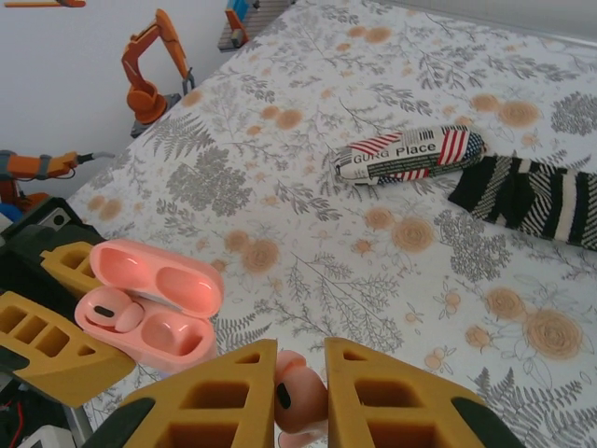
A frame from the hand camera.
Between saying the earbud at pixel <110, 307> is on the photo's right and saying it is on the photo's left, which is accurate, the first or the second?
(A) the first
(B) the second

(B) the second

If the photo were rotated 180 degrees, which side of the flag-printed packet at pixel <420, 153> would the earbud at pixel <110, 307> be on, right or left?
(A) left
(B) right

(B) right

Suppose you skip the lid except when it is nearer the camera than the flag-printed packet at pixel <420, 153>. Do you skip the lid?
(A) no
(B) yes

(A) no

Quick one: tapping the lid to move it farther from the flag-printed packet at pixel <420, 153>. left or right side, as seen in the image?
(A) right
(B) left

(A) right

If you crop this photo a little at a time from the top edge, which of the flag-printed packet at pixel <420, 153> or the lid gets cut off first?
(A) the flag-printed packet
(B) the lid

(A) the flag-printed packet

To blur out the lid for privacy, which half of the image should I blur, left or right?
(A) right
(B) left

(B) left

